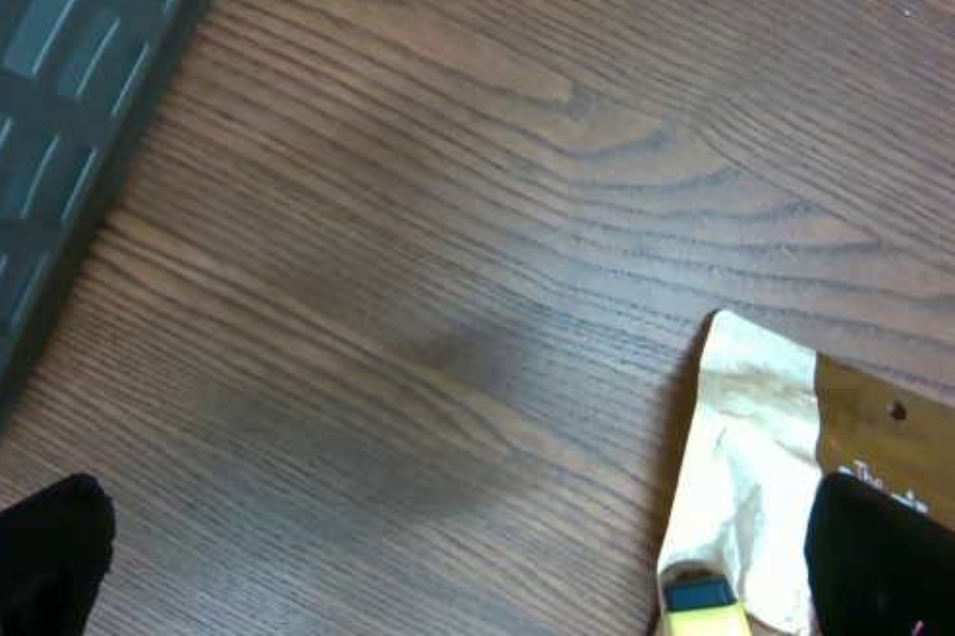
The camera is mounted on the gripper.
1. whats the distance gripper tips -> the beige pouch
Use centimetres.
18.3cm
